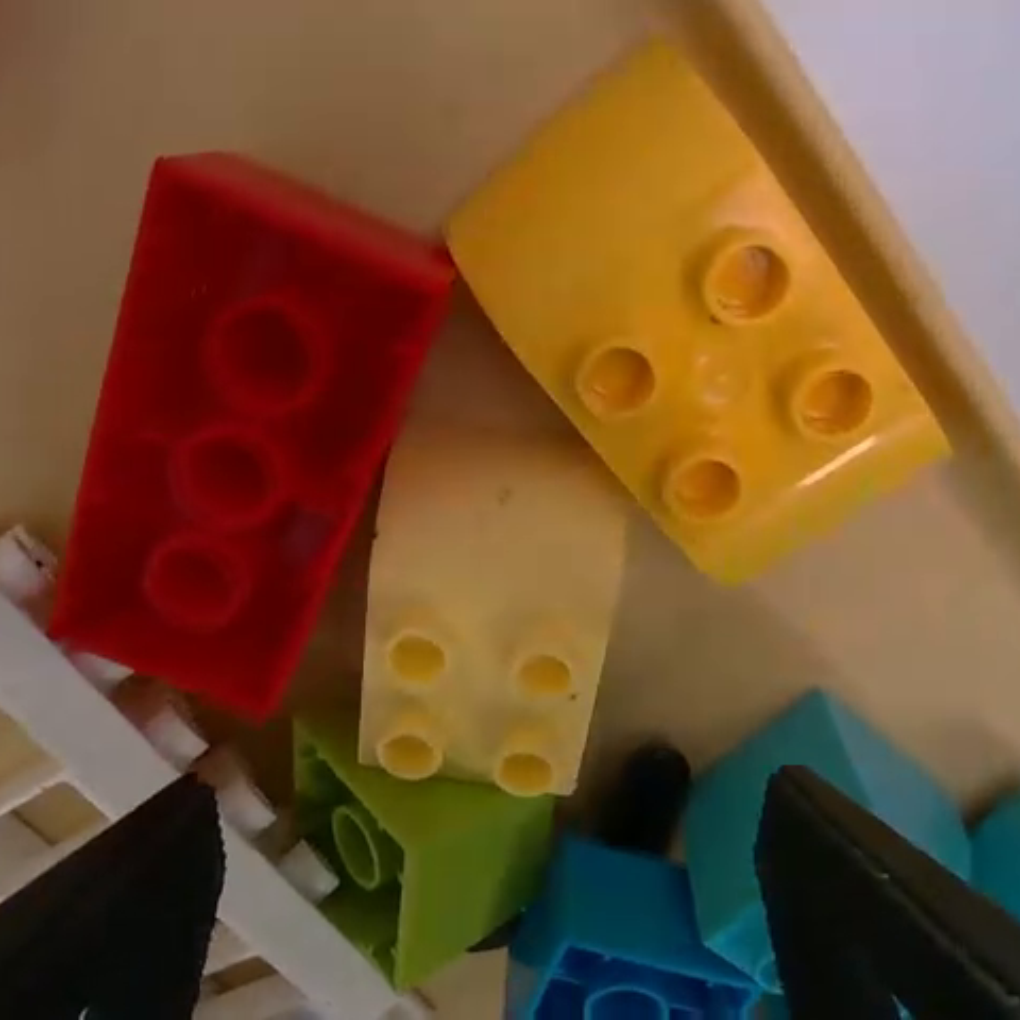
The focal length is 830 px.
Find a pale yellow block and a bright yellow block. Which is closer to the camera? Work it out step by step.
Pale yellow block: pixel (494, 534), depth: about 10.8 cm
Bright yellow block: pixel (661, 234), depth: about 8.6 cm
Comparison: 8.6 < 10.8
Answer: bright yellow block
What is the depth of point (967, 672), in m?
0.130
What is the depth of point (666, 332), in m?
0.089
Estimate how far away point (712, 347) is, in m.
0.089
